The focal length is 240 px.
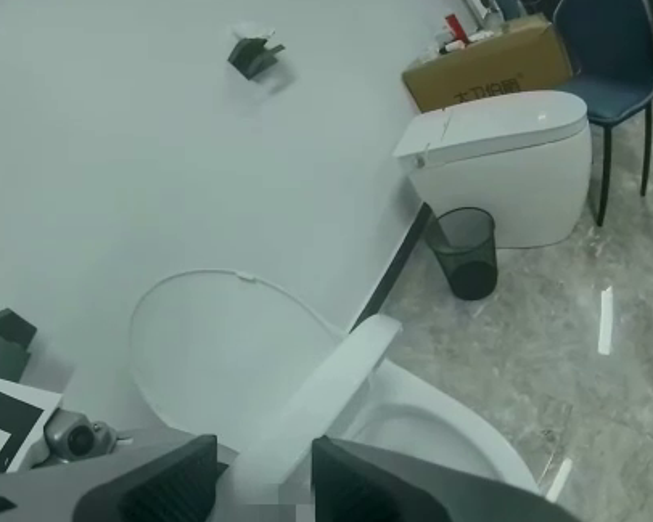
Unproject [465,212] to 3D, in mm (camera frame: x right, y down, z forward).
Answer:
(499, -184, 872)

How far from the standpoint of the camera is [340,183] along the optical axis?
93.8 centimetres

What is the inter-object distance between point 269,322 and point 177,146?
0.537 meters

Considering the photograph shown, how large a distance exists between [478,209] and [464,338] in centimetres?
43.6

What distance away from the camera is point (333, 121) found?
0.921m

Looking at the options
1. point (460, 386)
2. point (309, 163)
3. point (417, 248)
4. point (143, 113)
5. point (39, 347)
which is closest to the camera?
point (39, 347)

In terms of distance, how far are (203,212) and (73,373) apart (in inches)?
22.60

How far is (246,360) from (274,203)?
514 millimetres

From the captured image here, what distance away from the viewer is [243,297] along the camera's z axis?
1.351ft

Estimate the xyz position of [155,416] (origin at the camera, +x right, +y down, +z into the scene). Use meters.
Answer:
(-0.489, 0.447, 0.492)

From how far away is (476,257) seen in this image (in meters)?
0.770

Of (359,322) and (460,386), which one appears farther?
(359,322)

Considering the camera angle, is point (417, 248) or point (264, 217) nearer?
point (264, 217)

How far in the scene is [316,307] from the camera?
87.9cm

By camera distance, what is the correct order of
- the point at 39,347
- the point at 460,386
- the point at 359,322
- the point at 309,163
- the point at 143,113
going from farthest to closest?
the point at 359,322 > the point at 309,163 > the point at 460,386 > the point at 143,113 > the point at 39,347

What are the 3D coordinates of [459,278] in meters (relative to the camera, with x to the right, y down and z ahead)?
(0.529, 0.053, 0.958)

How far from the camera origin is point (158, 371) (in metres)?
0.314

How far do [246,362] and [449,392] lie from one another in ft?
2.176

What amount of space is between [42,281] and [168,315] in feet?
1.337

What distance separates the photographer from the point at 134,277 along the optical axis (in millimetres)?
492

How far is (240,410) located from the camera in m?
0.379

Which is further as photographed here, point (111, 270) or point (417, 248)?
point (417, 248)

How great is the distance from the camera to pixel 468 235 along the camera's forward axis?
917 millimetres
